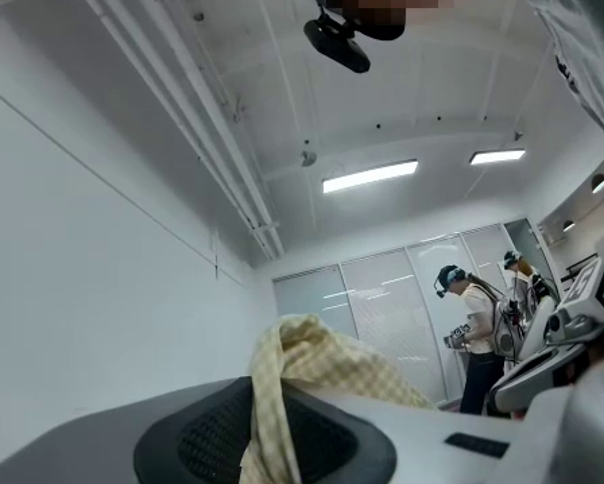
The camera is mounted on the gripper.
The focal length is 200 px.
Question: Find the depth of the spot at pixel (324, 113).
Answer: roughly 255.9 cm

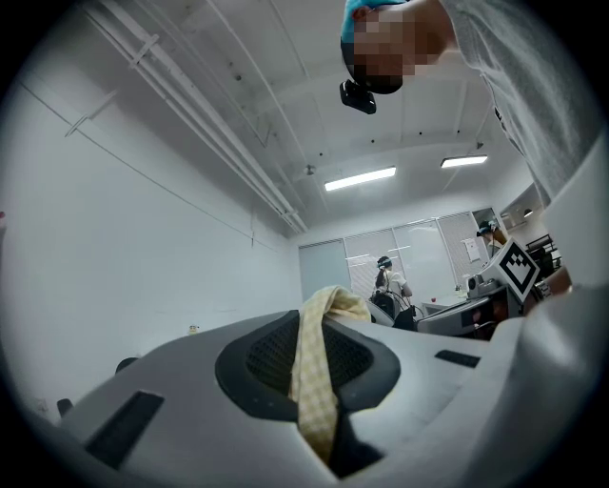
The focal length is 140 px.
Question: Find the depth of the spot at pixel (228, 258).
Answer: roughly 170.3 cm

